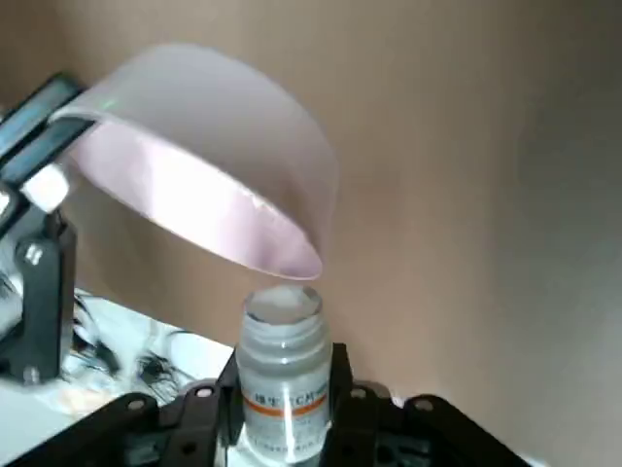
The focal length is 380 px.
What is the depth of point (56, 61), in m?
0.484
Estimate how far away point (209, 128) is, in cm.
9.9
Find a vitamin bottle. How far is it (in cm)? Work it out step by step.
Pixel: (283, 375)
Edges: (238, 374), (330, 376)
Size in pixels = sqrt((330 - 238)**2 + (376 - 374)**2) = 92 px
Physical size ~ 3.0 cm
Depth = focal length * physical size / size in pixels = 380 * 3.0 / 92 = 12.4 cm
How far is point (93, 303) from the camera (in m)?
0.894
